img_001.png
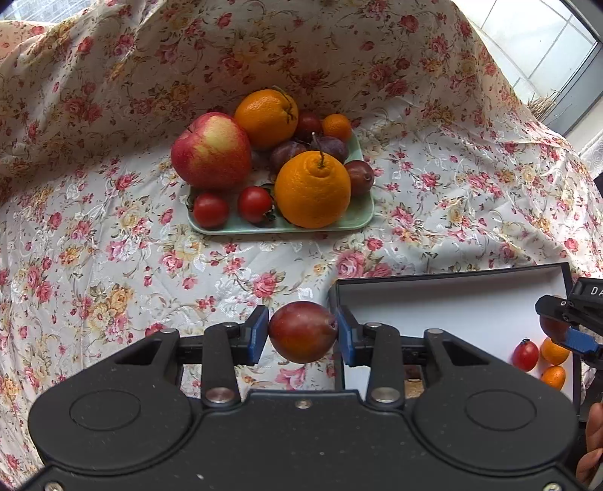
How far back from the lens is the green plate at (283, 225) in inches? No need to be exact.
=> 11 inches
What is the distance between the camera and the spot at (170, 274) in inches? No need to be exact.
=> 10 inches
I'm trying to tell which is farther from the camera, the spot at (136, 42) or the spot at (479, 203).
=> the spot at (479, 203)
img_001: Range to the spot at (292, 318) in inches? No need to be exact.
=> 5 inches
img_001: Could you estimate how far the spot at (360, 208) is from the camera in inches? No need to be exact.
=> 11 inches
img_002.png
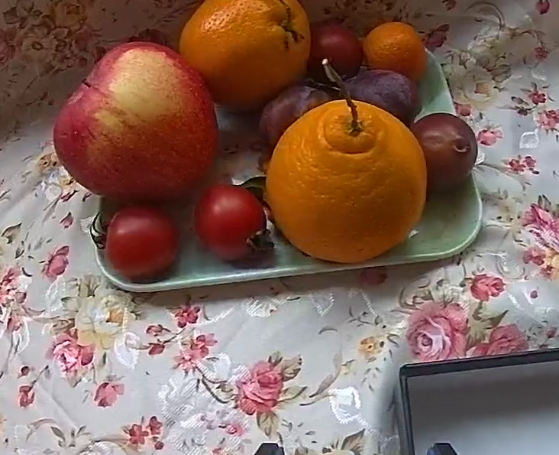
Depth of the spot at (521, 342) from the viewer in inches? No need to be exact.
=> 9 inches
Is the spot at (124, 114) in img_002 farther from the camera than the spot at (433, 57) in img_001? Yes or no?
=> no
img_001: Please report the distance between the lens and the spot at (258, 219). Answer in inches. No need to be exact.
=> 10 inches
